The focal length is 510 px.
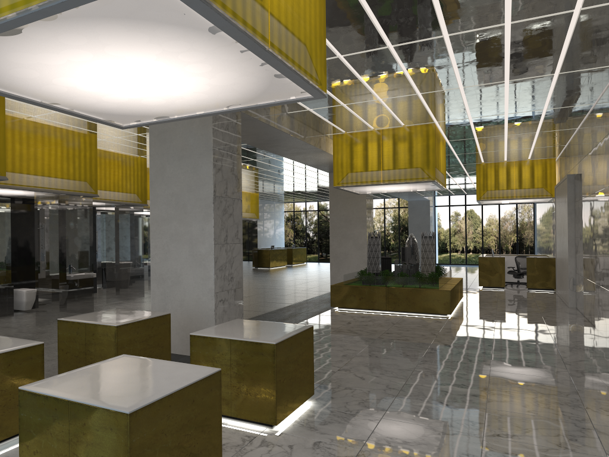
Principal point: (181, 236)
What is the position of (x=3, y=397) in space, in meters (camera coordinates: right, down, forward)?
(-2.14, 1.93, 6.10)

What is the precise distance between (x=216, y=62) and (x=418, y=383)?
6726mm

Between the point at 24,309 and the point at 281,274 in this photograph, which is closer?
the point at 24,309

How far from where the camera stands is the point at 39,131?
47.8 feet

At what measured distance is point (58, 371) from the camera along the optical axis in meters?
8.55

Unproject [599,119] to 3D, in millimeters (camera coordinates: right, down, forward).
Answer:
(10433, -2895, 12637)

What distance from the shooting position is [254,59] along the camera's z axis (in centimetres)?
471

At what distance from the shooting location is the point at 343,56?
959 centimetres

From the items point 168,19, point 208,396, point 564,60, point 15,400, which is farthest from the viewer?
point 564,60

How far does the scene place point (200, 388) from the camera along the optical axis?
192 inches

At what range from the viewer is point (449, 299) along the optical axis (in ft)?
50.6

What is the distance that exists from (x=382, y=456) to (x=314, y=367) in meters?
3.95

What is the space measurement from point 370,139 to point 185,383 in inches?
545

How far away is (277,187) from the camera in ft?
114

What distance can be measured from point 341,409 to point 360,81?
7.18m

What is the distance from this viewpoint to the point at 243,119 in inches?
485

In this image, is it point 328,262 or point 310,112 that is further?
point 328,262

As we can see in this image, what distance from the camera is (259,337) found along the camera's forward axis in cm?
685

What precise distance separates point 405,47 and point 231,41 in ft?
20.7

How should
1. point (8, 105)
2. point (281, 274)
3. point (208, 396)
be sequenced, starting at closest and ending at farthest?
point (208, 396)
point (8, 105)
point (281, 274)

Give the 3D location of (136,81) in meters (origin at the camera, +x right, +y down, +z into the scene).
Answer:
(-0.46, -1.63, 5.35)

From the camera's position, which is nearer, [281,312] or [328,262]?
[281,312]

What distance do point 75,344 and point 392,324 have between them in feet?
32.1
